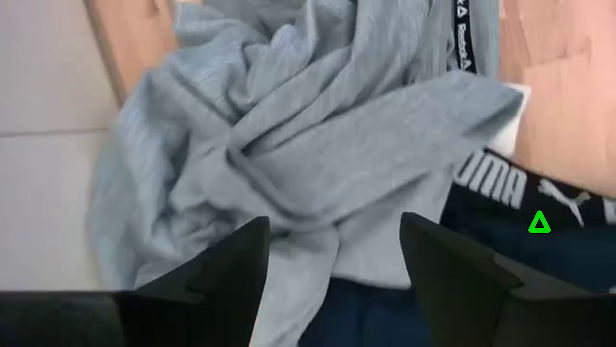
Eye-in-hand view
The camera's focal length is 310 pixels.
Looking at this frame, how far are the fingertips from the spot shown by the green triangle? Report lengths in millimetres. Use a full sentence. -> The distance from the fingertips to the spot shown by the green triangle is 167 mm.
